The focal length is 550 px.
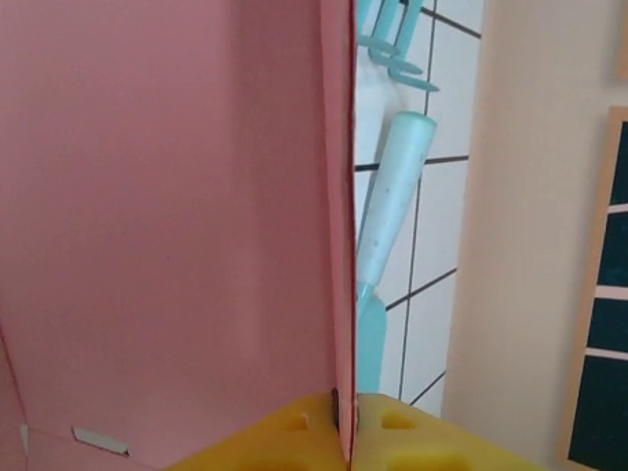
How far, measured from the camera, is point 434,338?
46.7cm

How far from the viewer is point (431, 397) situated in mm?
486

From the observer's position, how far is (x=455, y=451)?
0.229 feet

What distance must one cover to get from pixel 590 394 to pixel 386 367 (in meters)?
0.214

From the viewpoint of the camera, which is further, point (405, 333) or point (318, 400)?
point (405, 333)

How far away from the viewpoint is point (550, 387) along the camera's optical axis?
1.608 feet

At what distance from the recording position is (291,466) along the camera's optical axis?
0.231ft

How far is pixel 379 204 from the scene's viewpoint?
0.312 metres

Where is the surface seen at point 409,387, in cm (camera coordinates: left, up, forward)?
(-7.7, -12.2, 43.7)

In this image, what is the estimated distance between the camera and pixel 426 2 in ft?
1.145

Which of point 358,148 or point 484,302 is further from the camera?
point 484,302

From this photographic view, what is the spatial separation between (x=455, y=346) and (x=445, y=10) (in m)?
0.309

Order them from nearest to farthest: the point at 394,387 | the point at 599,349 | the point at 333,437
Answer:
the point at 333,437 < the point at 394,387 < the point at 599,349

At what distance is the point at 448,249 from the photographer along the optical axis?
45.7cm

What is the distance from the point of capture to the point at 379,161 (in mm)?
332

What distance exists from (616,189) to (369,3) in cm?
27.9

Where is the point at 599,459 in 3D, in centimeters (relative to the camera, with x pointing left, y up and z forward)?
(-25.6, -20.0, 47.6)

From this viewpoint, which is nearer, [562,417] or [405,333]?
[405,333]

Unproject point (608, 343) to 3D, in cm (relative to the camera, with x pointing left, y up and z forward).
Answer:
(-25.3, -9.3, 45.7)

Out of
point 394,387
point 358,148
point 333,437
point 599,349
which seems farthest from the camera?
point 599,349

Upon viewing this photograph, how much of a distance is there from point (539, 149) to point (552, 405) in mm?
234

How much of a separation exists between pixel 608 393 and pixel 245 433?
48.2cm

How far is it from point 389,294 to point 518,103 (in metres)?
0.220
